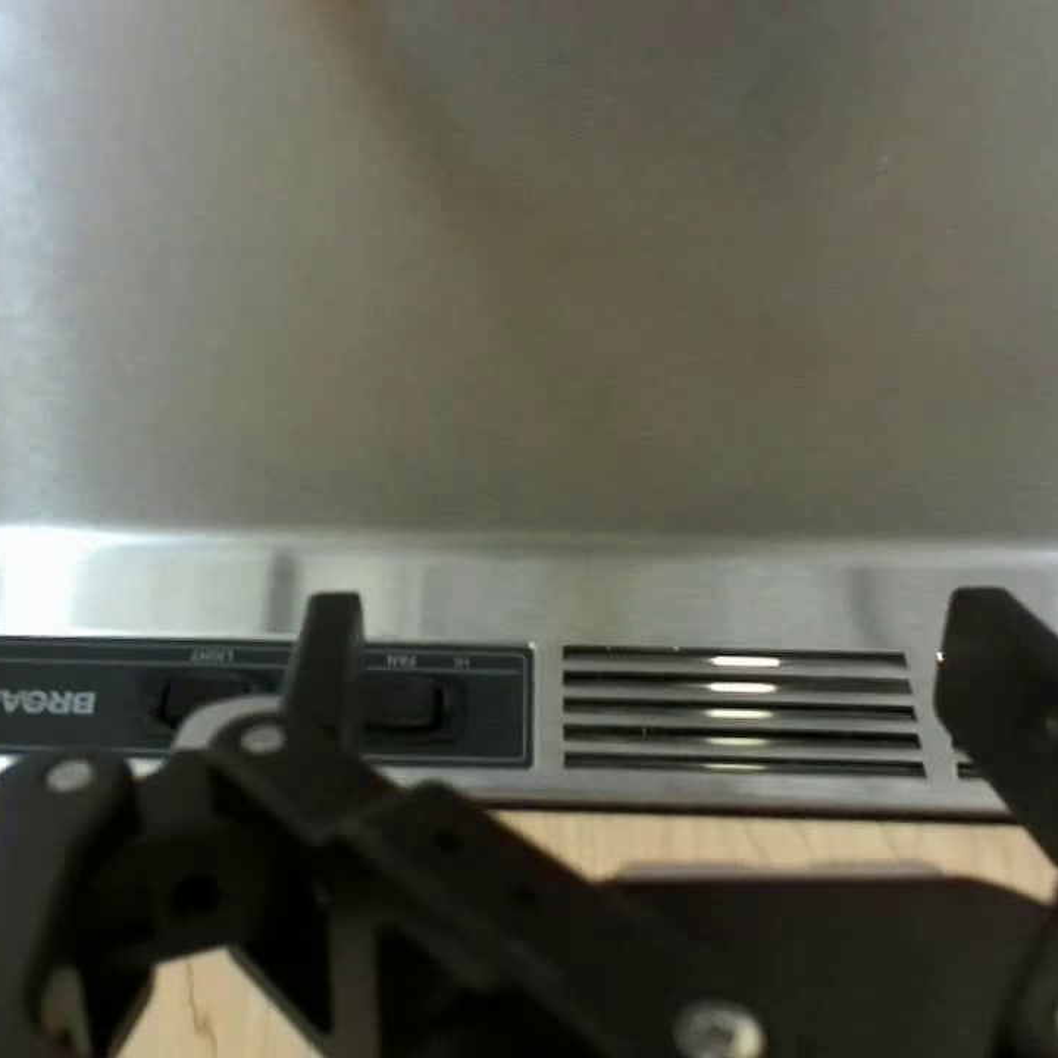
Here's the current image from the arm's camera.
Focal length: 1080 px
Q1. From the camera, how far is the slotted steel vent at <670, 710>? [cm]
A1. About 25.4cm

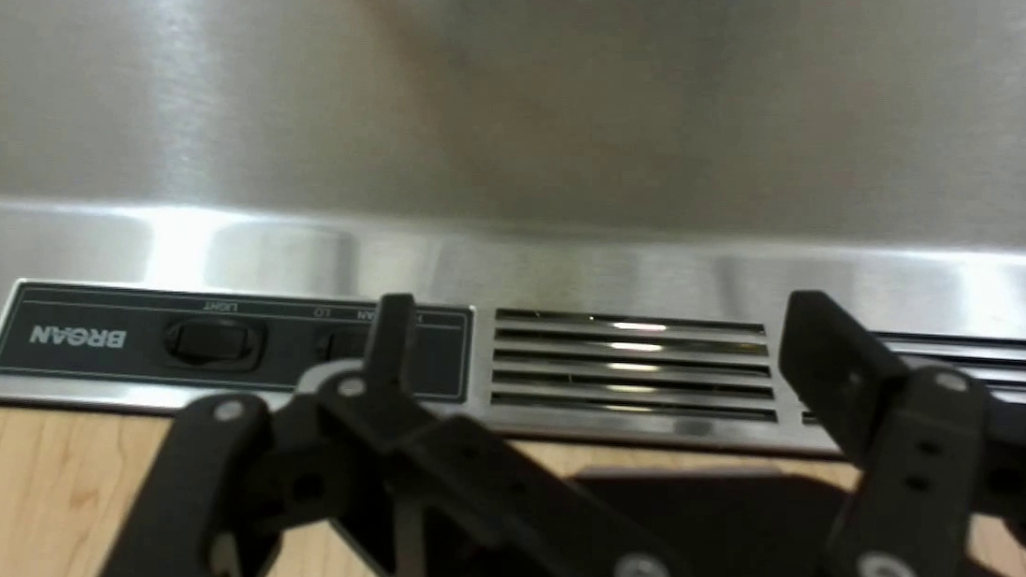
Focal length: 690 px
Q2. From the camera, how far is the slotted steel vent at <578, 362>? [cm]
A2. About 20.3cm

